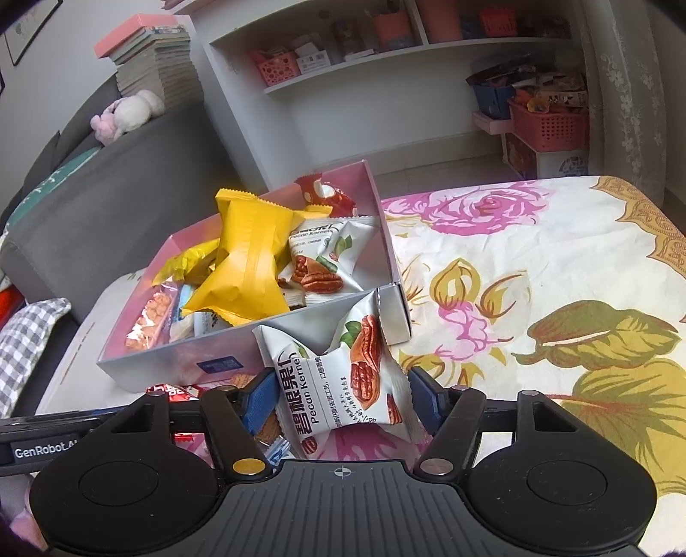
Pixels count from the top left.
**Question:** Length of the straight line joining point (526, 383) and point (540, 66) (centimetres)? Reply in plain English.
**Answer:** Point (526, 383) and point (540, 66) are 94.5 cm apart.

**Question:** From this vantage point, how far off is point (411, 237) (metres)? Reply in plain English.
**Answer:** Measured from the camera, point (411, 237) is 0.263 m away.

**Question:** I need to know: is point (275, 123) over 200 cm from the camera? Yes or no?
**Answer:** no

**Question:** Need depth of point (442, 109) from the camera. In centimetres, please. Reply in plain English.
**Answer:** The camera sees point (442, 109) at a depth of 93.4 cm.

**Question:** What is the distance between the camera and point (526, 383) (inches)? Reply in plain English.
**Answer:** In camera coordinates, point (526, 383) has a depth of 5.7 in.

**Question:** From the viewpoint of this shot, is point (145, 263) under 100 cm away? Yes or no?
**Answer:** yes

